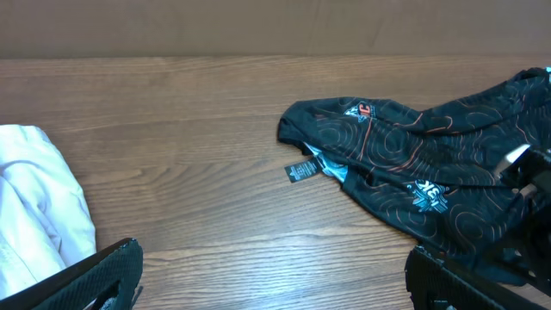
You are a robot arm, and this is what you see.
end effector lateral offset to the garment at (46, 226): 0.25 m left.
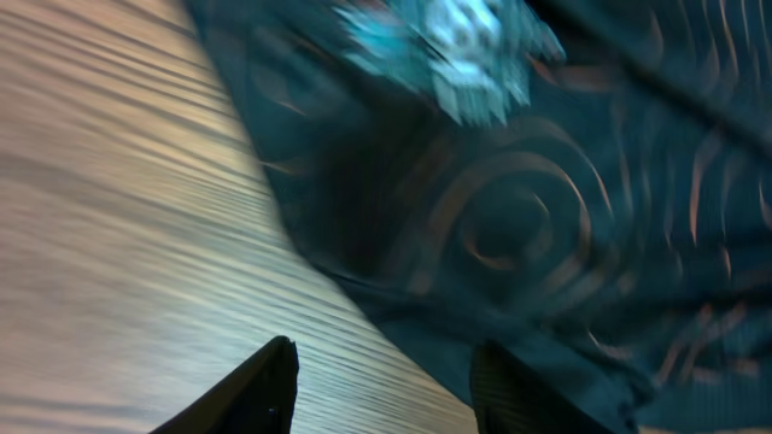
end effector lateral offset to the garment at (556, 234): 0.07 m right.
